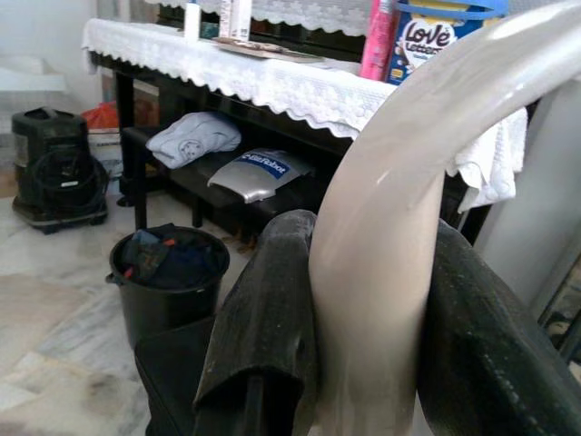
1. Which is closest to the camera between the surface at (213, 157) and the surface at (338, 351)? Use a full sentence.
Looking at the surface at (213, 157) and the surface at (338, 351), the camera sits closer to the surface at (338, 351).
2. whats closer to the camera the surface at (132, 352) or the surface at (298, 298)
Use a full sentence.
Checking the surface at (132, 352) against the surface at (298, 298), the one with less depth is the surface at (298, 298).
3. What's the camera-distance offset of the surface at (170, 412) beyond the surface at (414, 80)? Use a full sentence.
Depth-wise, the surface at (170, 412) exceeds the surface at (414, 80) by 54.5 cm.
